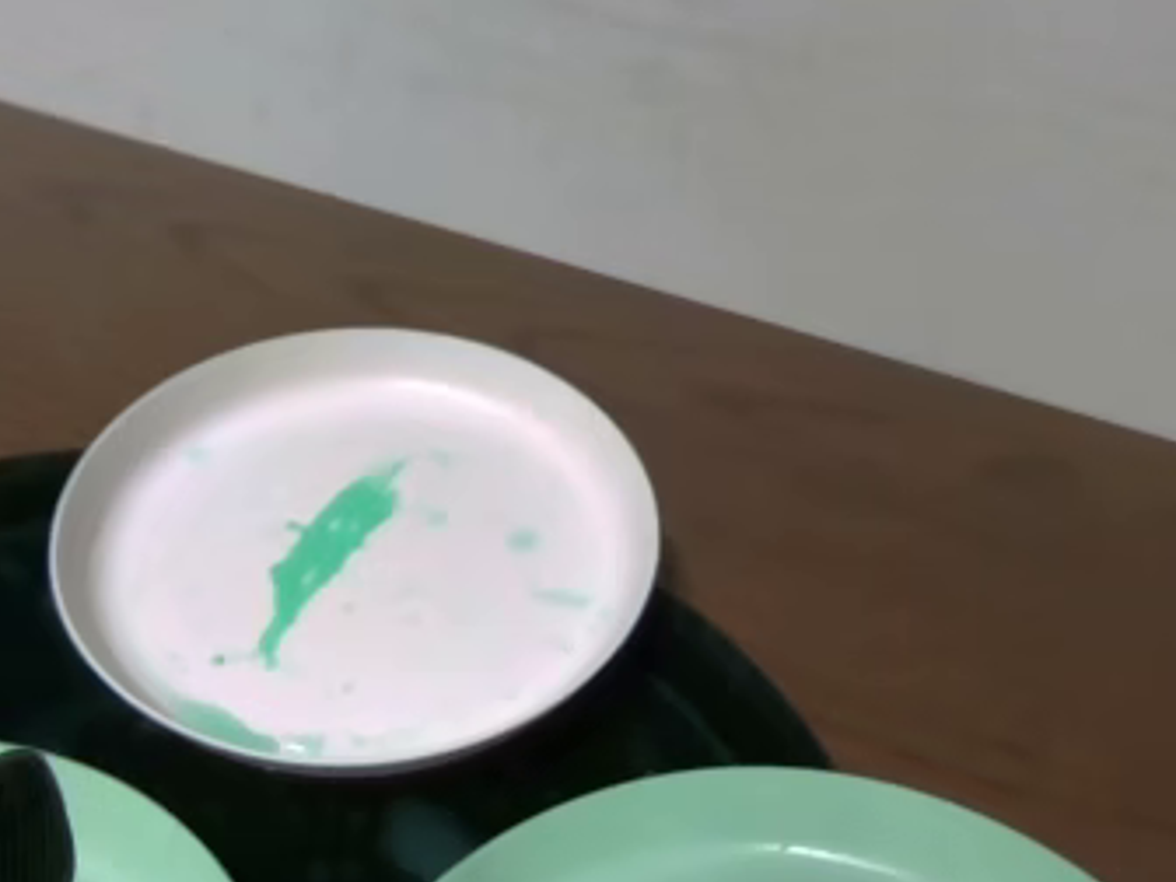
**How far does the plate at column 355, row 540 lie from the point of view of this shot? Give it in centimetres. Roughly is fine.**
Roughly 36 centimetres

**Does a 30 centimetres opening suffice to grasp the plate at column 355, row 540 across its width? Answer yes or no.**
Yes

